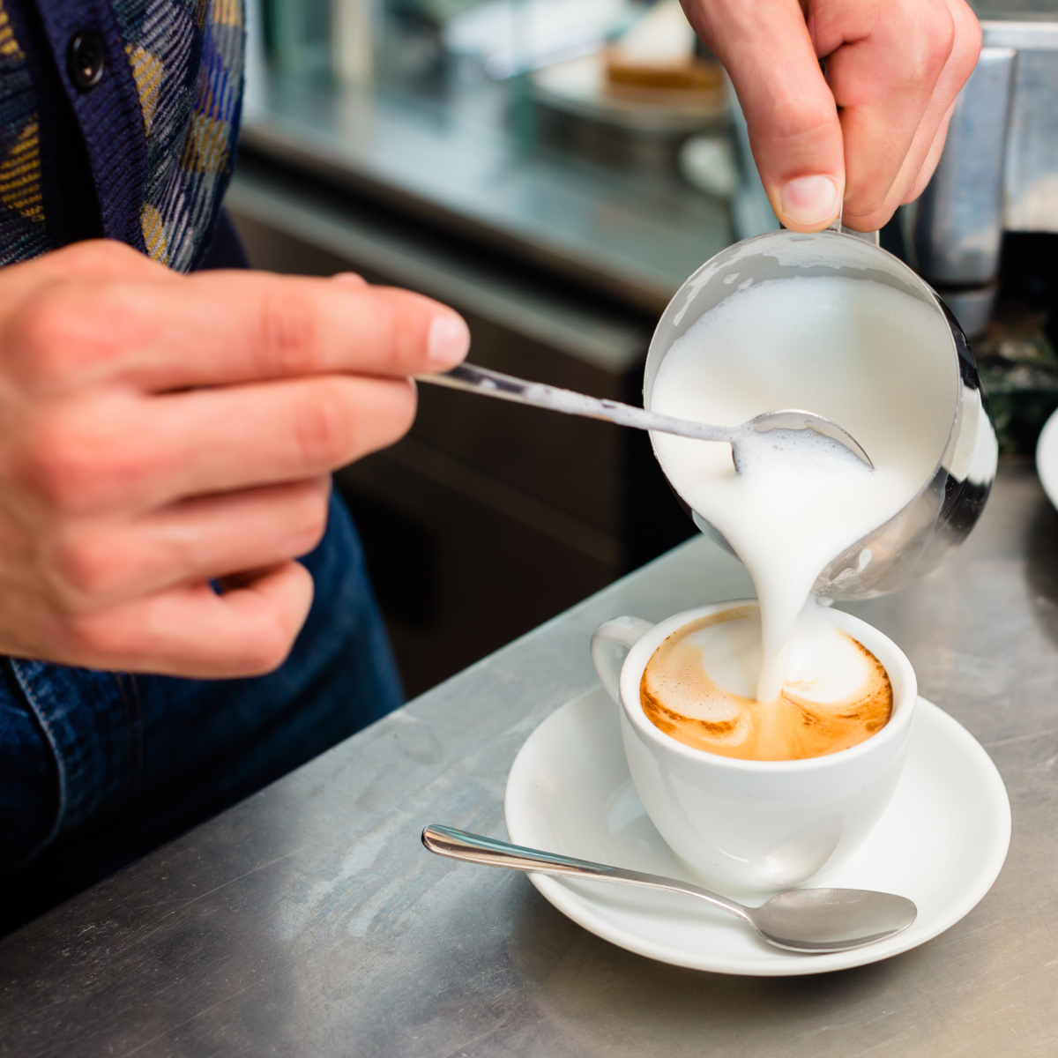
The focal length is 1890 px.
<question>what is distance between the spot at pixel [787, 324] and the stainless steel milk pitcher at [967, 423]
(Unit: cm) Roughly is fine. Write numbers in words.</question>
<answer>Seven centimetres</answer>
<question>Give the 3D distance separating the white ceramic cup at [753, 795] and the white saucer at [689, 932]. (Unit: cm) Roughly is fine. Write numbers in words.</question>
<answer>Four centimetres</answer>
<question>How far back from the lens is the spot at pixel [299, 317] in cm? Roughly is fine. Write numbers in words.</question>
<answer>Forty-four centimetres</answer>
